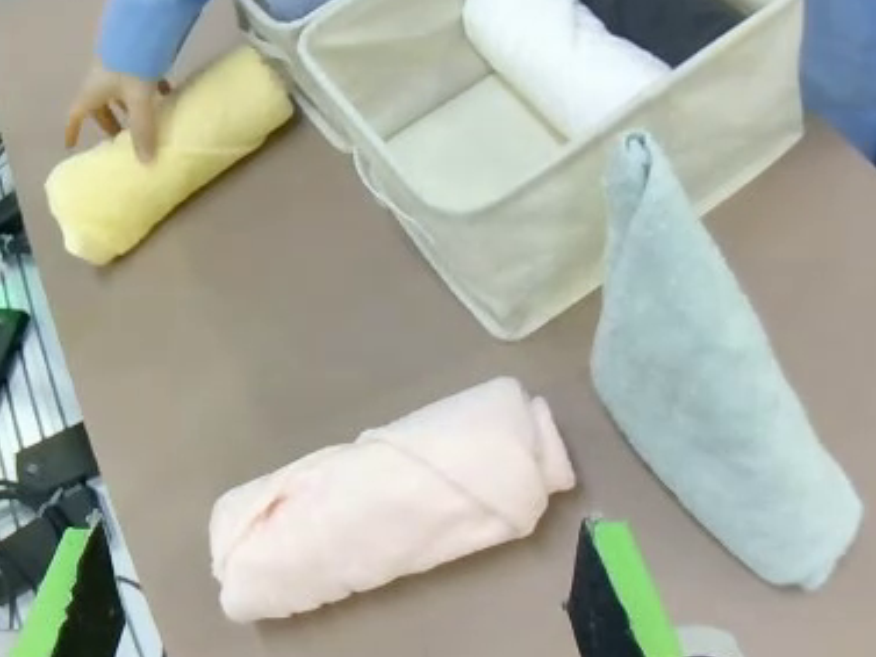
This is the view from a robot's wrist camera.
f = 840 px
Query: What's the minimum gripper opening that fits around the pink roll near (451, 481) (inches)? Leave out the unit.
Result: 3.3
Query: Estimate the actual length of the pink roll near (451, 481). I need it in inches. Leave out the unit.
Result: 8.4
